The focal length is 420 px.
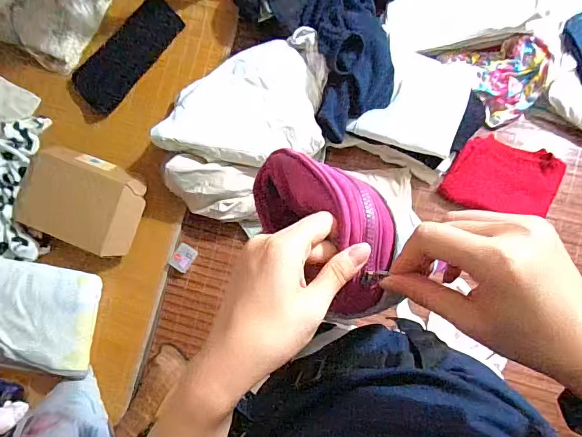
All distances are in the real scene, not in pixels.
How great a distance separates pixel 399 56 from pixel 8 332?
152.6 cm

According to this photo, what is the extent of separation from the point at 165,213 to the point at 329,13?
2.603ft

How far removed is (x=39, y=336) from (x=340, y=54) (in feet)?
4.25

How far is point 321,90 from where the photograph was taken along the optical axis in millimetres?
1290

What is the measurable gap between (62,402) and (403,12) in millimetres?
1607

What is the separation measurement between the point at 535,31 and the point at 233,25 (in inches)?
36.89

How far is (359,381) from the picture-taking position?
0.35 metres

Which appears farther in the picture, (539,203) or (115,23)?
(115,23)

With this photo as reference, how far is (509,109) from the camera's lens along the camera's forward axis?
51.00 inches

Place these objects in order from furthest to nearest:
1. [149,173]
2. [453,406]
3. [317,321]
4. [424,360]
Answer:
[149,173], [424,360], [453,406], [317,321]

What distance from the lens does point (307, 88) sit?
1290 millimetres

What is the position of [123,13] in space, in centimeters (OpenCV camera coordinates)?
(-56.6, -68.6, 152.5)

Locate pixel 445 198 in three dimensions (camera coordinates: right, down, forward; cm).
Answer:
(48.5, -5.8, 131.7)

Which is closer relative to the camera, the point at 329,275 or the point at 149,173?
the point at 329,275

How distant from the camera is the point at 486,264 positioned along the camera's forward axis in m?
0.23

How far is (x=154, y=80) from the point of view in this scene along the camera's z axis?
1.52 m

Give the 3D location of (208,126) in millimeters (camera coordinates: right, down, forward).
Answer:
(-242, -266, 1290)

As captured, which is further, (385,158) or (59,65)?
(59,65)

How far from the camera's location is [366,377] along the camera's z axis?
0.35 meters

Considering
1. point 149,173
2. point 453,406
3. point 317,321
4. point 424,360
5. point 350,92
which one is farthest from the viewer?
point 149,173

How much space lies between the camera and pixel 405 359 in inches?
14.78

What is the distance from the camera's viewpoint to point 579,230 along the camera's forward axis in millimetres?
1236

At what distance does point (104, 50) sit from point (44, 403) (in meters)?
1.21
